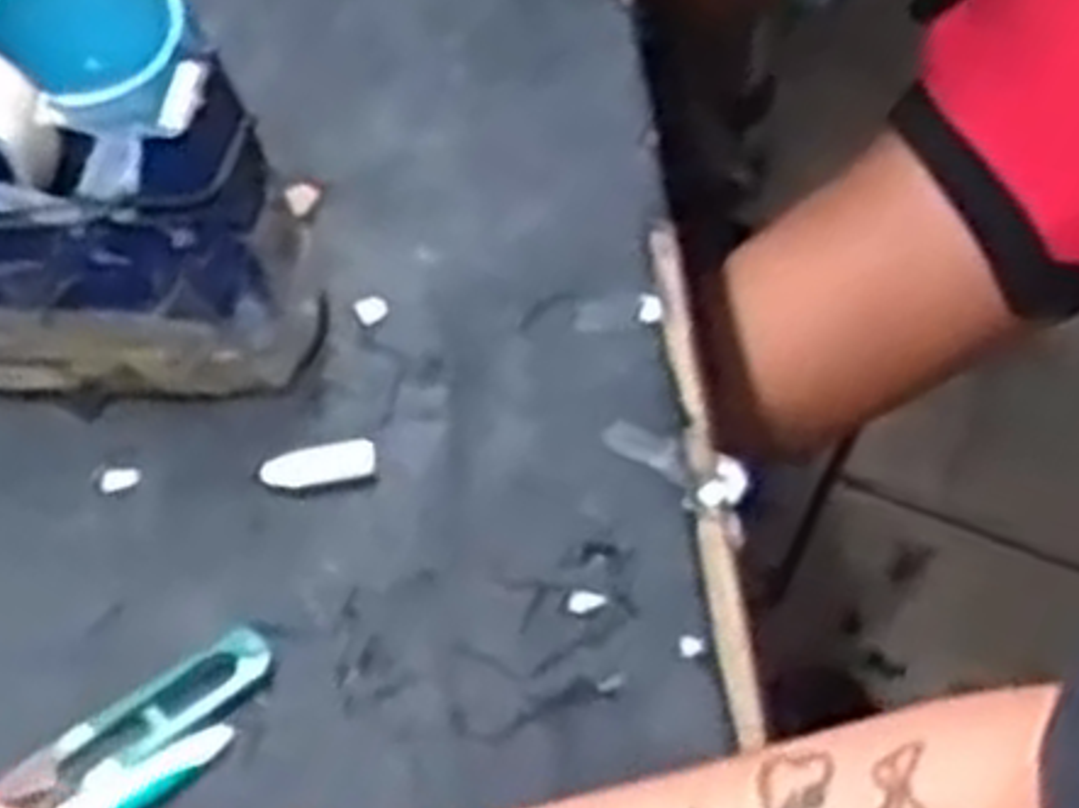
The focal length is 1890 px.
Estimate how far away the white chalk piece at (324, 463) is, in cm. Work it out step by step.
Endpoints: (258, 479), (377, 456)
Actual size ≈ 4.1 cm
Size in pixels = sqrt((377 - 258)^2 + (479 - 456)^2) = 121 px
Distance = focal length * actual size / size in pixels = 1890 * 4.1 / 121 = 64.0 cm
